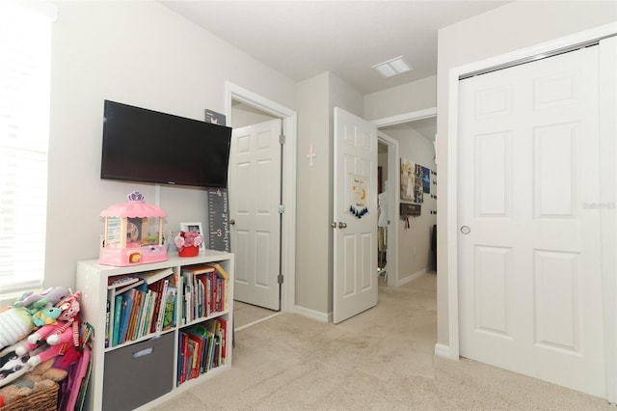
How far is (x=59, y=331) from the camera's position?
145 centimetres

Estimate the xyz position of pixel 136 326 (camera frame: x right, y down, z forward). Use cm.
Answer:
(-93, 65, 164)

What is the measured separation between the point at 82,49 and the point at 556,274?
3222 mm

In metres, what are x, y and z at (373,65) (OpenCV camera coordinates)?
(0.64, -1.37, 2.97)

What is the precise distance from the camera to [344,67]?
3.01 meters

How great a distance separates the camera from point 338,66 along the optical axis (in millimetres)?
2992

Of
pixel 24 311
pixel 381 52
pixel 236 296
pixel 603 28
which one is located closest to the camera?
pixel 24 311

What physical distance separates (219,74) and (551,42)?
2.38 meters

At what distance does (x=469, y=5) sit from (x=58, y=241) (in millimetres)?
3000

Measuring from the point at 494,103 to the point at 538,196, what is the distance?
716 mm

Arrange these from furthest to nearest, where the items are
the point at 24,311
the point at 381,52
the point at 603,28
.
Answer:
the point at 381,52 → the point at 603,28 → the point at 24,311

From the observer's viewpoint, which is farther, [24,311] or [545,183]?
[545,183]

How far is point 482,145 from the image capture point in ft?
7.30

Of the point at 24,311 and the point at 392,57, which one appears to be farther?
the point at 392,57

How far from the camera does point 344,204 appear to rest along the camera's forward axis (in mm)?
3078

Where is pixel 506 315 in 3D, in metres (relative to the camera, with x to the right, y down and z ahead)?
(1.38, 0.76, 2.11)

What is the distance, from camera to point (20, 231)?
1584 millimetres

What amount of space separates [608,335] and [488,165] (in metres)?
1.21

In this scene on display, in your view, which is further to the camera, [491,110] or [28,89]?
[491,110]

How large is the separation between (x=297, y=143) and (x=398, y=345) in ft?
7.16

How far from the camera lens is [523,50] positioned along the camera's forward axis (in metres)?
2.04

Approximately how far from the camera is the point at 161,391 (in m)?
1.72

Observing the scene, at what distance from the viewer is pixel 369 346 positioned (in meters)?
2.44
